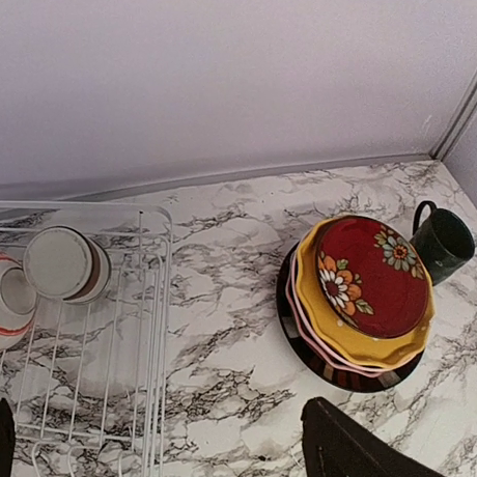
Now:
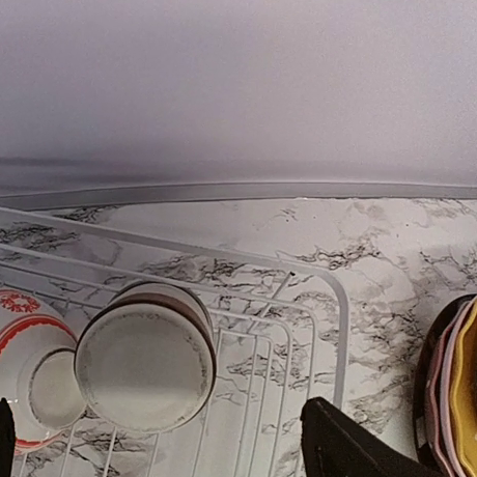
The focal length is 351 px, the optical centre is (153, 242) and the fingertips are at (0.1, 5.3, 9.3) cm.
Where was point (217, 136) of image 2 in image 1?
[114, 154]
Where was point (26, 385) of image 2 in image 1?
out of view
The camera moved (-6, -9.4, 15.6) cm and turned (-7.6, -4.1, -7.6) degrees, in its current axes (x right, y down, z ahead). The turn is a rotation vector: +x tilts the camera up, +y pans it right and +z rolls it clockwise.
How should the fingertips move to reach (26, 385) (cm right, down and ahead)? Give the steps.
Same point in image 1: out of view, so can't triangulate
Estimated depth: about 16.1 cm
Right of the camera: about -6.5 cm
Down from the camera: about 7.3 cm
From the fingertips = (right, down, depth) - fingertips = (-6.5, 7.3, 16.1) - (0.1, 5.3, 9.3) = (-6.6, 2.0, 6.8) cm
Between the fingers? no
